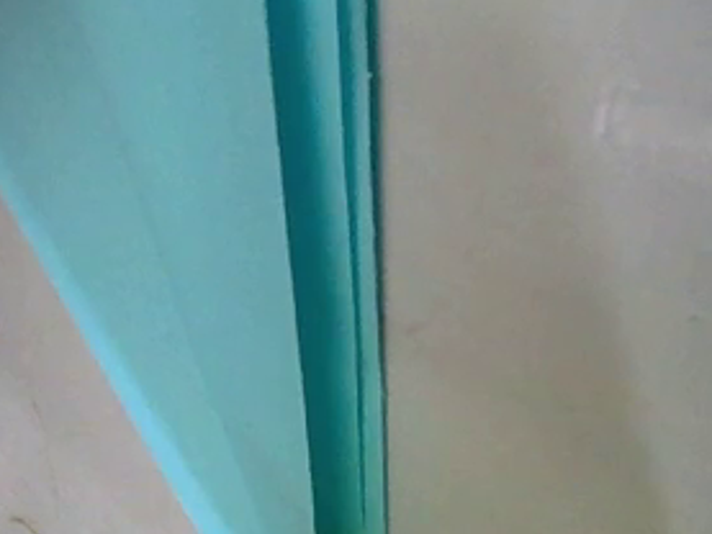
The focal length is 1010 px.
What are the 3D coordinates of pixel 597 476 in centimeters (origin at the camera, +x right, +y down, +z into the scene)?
(1.5, 1.3, 6.3)

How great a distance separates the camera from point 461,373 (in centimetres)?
6.8

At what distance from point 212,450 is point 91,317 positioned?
2.1 centimetres

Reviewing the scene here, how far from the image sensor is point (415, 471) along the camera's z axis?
76 millimetres

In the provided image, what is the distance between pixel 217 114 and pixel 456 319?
24 mm

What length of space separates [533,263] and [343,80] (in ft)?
0.054

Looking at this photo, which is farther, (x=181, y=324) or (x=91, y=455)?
(x=91, y=455)

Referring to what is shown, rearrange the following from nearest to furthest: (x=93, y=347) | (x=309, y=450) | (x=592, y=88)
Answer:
(x=592, y=88) < (x=309, y=450) < (x=93, y=347)

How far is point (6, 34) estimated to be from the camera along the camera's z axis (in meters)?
0.095

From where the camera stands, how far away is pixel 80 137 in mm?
92

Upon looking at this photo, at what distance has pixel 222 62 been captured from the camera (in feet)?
0.235

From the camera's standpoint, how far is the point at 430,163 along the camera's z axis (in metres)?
0.062

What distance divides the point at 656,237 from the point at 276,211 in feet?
0.099

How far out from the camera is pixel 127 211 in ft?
0.300

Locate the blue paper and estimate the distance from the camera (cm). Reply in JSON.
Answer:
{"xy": [178, 124], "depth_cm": 7.9}

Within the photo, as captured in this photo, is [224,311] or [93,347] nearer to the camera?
[224,311]

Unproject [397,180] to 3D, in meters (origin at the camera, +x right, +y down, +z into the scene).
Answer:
(0.003, -0.005, 0.064)

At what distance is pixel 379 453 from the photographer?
78 mm
